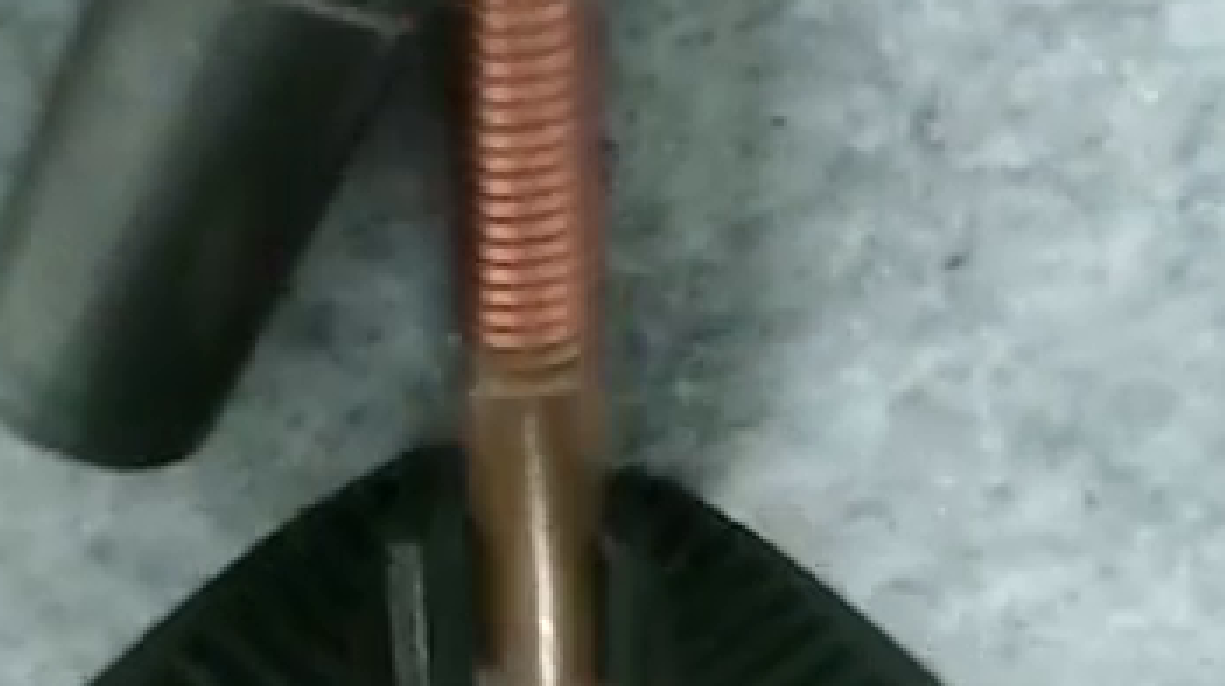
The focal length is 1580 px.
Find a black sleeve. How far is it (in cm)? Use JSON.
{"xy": [173, 215], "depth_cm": 11.1}
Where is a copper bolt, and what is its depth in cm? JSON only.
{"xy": [523, 145], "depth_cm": 11.3}
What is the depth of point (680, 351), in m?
0.126
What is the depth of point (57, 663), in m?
0.140
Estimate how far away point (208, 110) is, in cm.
10.7
